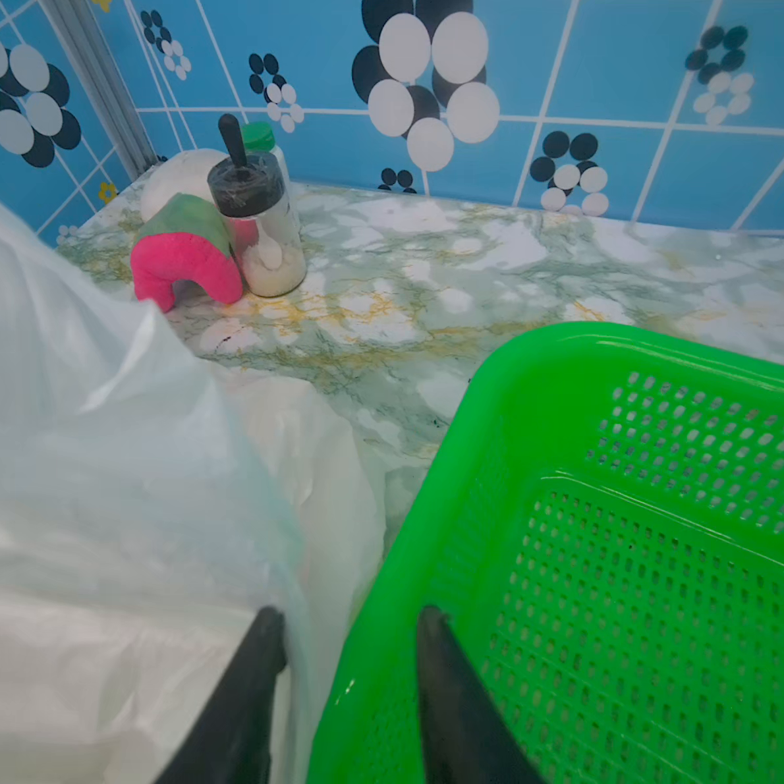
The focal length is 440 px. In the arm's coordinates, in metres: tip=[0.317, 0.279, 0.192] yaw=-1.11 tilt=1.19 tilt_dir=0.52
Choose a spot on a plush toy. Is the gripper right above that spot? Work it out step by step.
Plush toy: at (185, 238)
Where the gripper would land: (377, 692)
Error right in the picture ≈ -0.157 m
Error up in the picture ≈ 0.326 m
Picture right, in the arm's axes = (cos(yaw), sin(yaw)) = (cos(-1.11), sin(-1.11)) = (0.445, -0.896)
Picture up, in the arm's axes = (-sin(yaw), cos(yaw)) = (0.896, 0.445)
Move = error right · picture right + error up · picture up = -0.157 · (0.445, -0.896) + 0.326 · (0.896, 0.445) = (0.222, 0.286) m
New position = tip + move = (0.317, 0.279) + (0.222, 0.286) = (0.539, 0.565) m
Distance to move = √(0.222² + 0.286²) = 0.362 m
Lined up (within 0.02 m)? 0.362 ≥ 0.02, so no
